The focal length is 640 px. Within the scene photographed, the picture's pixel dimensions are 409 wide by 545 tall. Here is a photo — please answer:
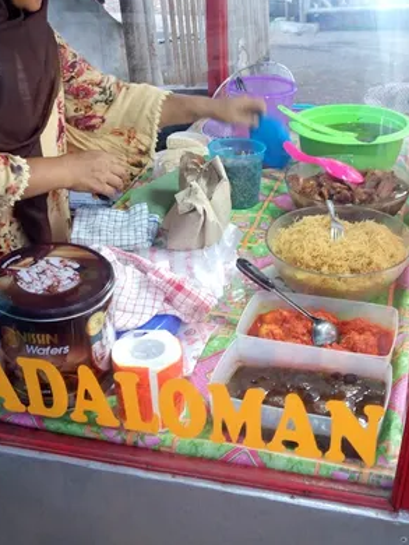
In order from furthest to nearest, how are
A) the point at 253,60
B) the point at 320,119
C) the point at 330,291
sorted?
the point at 253,60 → the point at 320,119 → the point at 330,291

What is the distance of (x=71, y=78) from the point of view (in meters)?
1.84

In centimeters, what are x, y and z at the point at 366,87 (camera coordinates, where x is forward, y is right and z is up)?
(240, 61, 69)

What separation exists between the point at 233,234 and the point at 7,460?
2.60 ft

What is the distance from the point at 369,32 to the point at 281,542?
2.24 metres

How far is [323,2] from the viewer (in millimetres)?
2477

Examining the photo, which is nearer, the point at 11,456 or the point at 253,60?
the point at 11,456

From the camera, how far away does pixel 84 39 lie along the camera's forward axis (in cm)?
271

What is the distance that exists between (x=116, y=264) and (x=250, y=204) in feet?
2.06

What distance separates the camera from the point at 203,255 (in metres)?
1.58

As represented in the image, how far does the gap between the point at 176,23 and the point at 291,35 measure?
19.2 inches

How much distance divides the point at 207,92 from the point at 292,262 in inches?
52.3

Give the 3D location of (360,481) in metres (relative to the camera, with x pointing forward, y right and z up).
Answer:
(1.10, 0.27, -0.37)

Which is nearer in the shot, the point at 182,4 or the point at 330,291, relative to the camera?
the point at 330,291

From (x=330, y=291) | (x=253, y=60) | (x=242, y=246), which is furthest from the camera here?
(x=253, y=60)

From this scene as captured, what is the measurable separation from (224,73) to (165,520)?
1842mm

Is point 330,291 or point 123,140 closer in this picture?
point 330,291

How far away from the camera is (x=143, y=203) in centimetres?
173

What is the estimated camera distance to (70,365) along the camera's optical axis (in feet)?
3.71

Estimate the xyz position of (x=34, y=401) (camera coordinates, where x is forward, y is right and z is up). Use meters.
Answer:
(1.21, -0.32, -0.24)

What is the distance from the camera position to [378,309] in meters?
1.31

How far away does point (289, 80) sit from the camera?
2.27 m

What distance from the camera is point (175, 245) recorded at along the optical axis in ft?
5.21
